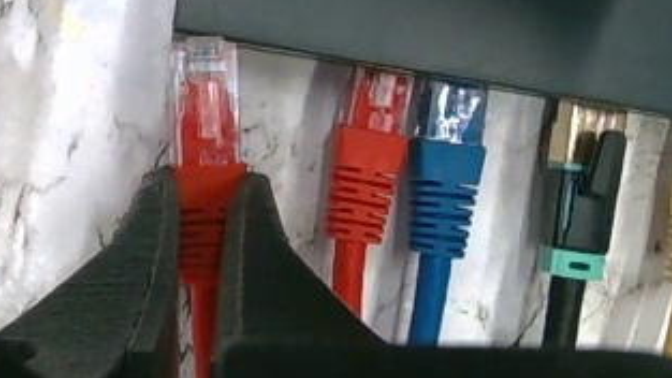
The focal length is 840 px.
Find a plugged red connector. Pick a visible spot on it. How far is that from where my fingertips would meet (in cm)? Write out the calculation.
Where the fingertips would meet: pixel (213, 194), depth ~ 14.9 cm
Plugged red connector: pixel (366, 153), depth ~ 15.8 cm
Forward = object depth - fingertip depth = 15.8 - 14.9 = 0.9 cm
Right of the fingertips ~ 2.8 cm
Down from the fingertips ~ -0.6 cm
Straight-line distance = sqrt(forward**2 + right**2 + down**2) = sqrt(0.9**2 + 2.8**2 + (-0.6)**2) = 3.0 cm
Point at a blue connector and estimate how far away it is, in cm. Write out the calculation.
Position in the image: (447, 151)
Opposite edges: (408, 212), (471, 214)
Span in the image = sqrt((471 - 408)**2 + (214 - 212)**2) = 63 px
Real span ~ 1.2 cm
Distance = focal length * real span / span in the image = 840 * 1.2 / 63 = 16.0 cm
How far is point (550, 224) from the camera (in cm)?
17.0
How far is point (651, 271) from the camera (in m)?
0.183
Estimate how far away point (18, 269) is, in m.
0.169
